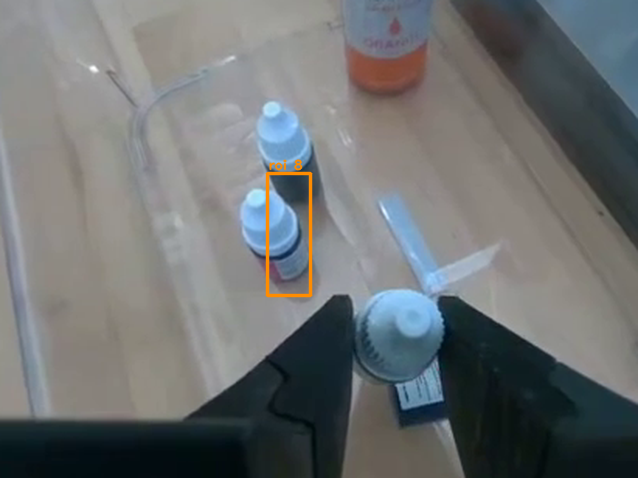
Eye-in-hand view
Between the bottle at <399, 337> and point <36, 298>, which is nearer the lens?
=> bottle at <399, 337>
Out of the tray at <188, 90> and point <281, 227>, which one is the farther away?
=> tray at <188, 90>
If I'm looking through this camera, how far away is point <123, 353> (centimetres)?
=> 18.1
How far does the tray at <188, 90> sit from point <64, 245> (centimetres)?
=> 8.2
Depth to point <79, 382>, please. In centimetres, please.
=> 17.9
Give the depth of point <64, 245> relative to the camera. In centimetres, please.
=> 20.0
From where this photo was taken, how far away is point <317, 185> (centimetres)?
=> 19.1
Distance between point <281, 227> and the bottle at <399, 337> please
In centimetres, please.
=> 7.2
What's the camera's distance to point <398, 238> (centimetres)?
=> 18.4
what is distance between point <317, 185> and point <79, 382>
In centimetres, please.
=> 11.0
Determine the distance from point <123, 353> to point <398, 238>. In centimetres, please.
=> 10.7
